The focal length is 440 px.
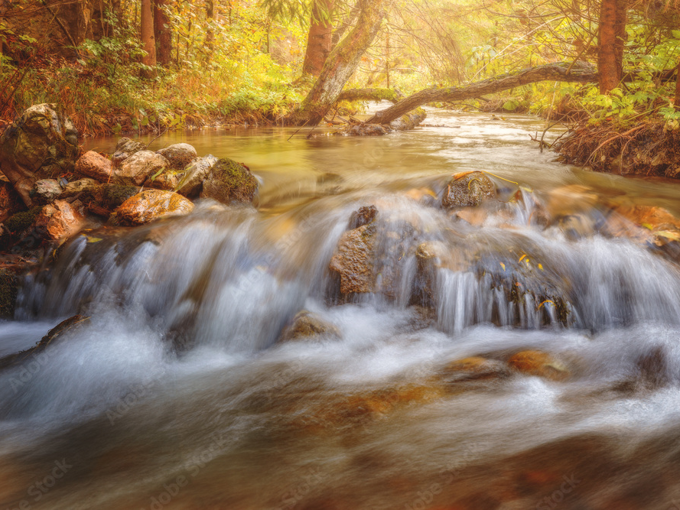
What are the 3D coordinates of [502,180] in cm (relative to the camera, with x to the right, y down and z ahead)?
(204, -93, 554)

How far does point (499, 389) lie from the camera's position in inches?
120

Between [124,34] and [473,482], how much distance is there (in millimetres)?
14355

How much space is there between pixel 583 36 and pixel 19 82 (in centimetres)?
938

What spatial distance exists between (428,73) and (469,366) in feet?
34.0

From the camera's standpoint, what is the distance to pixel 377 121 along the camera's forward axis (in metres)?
12.5

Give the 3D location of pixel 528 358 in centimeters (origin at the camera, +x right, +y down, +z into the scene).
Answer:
(140, 77, 327)

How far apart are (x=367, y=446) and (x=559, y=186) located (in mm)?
4749

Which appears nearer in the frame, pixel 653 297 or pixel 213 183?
pixel 653 297

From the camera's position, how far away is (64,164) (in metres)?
5.65

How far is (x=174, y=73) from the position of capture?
12727 millimetres

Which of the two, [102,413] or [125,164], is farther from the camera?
[125,164]

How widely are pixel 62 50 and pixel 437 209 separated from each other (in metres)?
10.9

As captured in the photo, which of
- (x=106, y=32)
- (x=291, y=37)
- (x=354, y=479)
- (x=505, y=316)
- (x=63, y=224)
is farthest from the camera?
(x=291, y=37)

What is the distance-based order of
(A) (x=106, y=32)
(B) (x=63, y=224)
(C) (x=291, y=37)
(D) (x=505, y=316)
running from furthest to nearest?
1. (C) (x=291, y=37)
2. (A) (x=106, y=32)
3. (B) (x=63, y=224)
4. (D) (x=505, y=316)

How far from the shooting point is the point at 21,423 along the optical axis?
9.91 ft

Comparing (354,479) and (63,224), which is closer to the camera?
(354,479)

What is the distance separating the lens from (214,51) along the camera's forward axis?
48.5ft

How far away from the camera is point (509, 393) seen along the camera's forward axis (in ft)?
9.83

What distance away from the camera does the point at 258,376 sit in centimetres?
340

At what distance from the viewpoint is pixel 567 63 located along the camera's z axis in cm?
763

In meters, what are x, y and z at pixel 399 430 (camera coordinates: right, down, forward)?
(0.36, 1.05, 2.63)

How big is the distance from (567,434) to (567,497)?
61 centimetres
